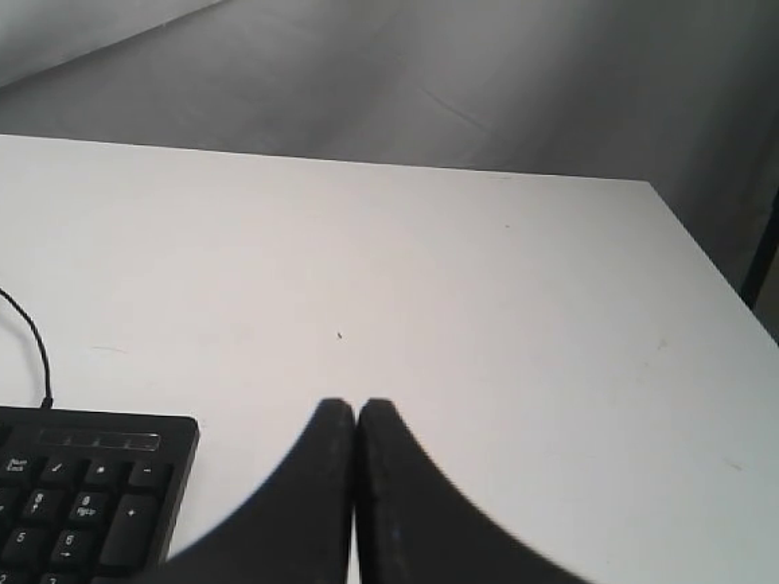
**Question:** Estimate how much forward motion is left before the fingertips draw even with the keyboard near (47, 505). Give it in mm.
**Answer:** 138

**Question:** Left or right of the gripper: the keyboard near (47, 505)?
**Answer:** left

